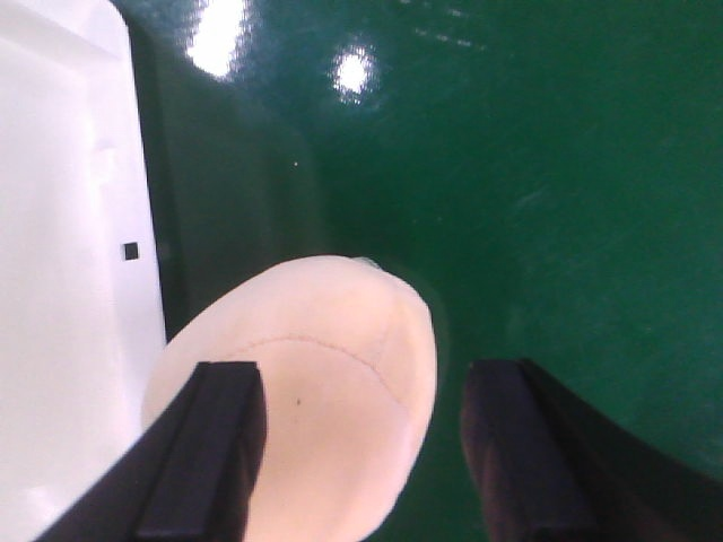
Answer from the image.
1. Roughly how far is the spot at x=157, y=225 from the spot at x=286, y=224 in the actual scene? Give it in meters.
0.056 m
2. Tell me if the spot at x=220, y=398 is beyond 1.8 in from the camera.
Yes.
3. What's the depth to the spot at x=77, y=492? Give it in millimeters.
It's 214 mm away.
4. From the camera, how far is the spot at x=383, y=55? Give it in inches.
I'd estimate 8.2 in.
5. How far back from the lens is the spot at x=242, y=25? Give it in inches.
Roughly 8.7 in from the viewpoint.
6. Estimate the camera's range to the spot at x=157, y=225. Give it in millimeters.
It's 232 mm away.
